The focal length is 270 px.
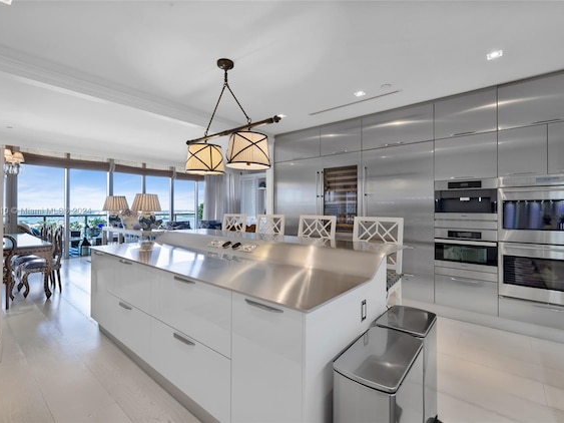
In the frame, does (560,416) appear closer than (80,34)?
Yes

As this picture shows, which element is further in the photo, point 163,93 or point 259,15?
point 163,93

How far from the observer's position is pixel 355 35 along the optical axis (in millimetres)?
2146

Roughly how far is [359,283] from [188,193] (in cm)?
799

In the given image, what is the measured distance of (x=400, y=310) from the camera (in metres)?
1.74

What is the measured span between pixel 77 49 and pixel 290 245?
246 centimetres

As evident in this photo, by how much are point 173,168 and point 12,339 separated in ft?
19.9

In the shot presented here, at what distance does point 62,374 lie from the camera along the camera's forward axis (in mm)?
2009

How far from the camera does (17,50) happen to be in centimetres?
238

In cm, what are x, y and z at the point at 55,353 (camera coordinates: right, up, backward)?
(-189, -119, -230)

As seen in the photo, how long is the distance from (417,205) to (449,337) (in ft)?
4.95

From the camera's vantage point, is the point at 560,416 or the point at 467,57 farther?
the point at 467,57

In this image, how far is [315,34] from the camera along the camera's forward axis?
7.00 feet

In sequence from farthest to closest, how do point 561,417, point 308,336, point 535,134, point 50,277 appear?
point 50,277 > point 535,134 > point 561,417 > point 308,336

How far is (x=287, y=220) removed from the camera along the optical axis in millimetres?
4835

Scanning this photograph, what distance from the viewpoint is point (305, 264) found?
1.87m

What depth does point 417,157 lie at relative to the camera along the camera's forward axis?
3419 millimetres

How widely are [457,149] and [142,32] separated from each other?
333cm

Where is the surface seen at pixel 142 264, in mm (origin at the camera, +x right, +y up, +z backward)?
(-1001, -380, -1974)

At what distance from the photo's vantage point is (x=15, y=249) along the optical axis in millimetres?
3362

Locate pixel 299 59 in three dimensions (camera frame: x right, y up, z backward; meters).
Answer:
(0.16, 1.37, -2.47)

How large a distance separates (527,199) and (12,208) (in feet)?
27.6

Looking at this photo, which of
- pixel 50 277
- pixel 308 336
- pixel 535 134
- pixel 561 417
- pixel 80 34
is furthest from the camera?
pixel 50 277
